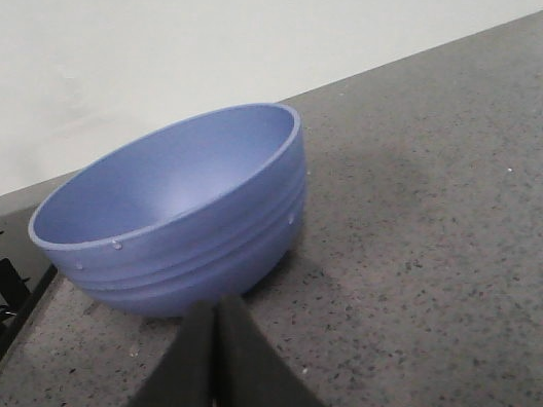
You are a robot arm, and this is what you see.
gripper to the periwinkle-blue ribbed bowl @ (187, 214): go left or go right? -> left
Tool tip moves 4 centimetres along its heading. Still short of the periwinkle-blue ribbed bowl @ (187, 214) afterwards? -> yes
